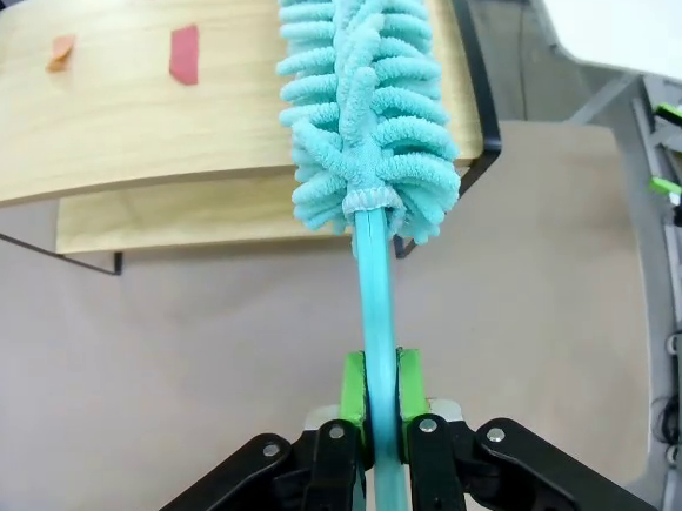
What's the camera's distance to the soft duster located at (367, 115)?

12.1 cm.

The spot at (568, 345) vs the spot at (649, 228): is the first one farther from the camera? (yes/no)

No.

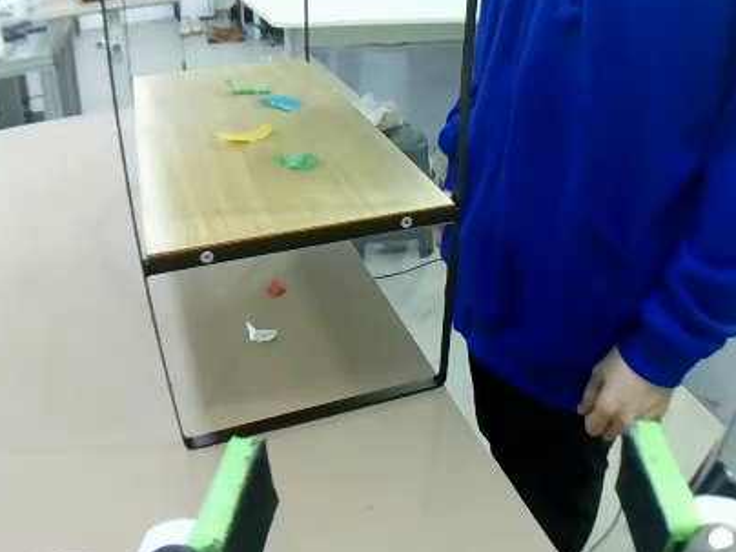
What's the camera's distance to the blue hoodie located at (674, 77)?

42.8 cm.

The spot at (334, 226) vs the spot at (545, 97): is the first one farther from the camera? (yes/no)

No.

